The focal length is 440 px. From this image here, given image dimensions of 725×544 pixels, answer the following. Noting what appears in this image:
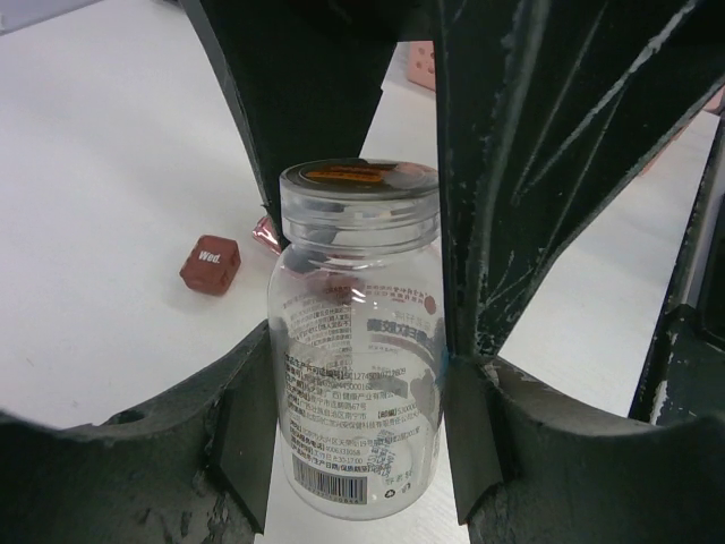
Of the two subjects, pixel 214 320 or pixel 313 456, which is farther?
pixel 214 320

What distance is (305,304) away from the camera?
4.03 inches

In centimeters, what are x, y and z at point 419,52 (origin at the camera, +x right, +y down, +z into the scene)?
(5.3, -23.0, 46.2)

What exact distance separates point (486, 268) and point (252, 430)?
0.064 metres

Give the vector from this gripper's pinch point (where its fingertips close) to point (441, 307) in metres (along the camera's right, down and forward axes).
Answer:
(0.020, -0.010, -0.041)

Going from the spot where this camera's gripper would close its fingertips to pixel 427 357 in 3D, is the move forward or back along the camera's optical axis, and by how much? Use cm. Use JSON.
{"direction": "back", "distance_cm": 4.2}

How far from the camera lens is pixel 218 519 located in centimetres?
7.9

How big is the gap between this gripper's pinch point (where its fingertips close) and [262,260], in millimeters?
198

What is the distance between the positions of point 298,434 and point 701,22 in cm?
11.7

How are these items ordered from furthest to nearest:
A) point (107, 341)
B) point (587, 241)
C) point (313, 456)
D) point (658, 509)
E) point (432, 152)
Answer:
point (432, 152) > point (587, 241) > point (107, 341) > point (313, 456) > point (658, 509)

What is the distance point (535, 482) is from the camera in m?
0.066

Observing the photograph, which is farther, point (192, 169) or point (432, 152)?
point (432, 152)

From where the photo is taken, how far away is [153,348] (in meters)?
0.280

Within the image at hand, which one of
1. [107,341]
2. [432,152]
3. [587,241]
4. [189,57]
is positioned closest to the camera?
[107,341]

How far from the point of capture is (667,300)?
0.341 m

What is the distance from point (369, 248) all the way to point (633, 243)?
1.177ft

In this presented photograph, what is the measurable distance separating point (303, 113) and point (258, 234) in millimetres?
185

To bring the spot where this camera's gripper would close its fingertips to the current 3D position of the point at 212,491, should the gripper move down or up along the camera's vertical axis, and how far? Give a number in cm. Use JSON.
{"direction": "down", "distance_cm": 1.9}

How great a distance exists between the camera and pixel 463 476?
0.112 meters

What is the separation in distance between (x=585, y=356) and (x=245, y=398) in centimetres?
27.5

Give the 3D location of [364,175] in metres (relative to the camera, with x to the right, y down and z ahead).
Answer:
(-0.001, -0.022, 0.103)

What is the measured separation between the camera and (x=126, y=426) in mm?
66

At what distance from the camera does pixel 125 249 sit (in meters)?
0.325

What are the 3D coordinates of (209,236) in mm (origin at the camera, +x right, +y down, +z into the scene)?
(-113, -25, 310)

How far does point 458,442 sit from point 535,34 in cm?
9.9

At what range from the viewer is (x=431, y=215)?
10.0cm

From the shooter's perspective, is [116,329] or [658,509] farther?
[116,329]
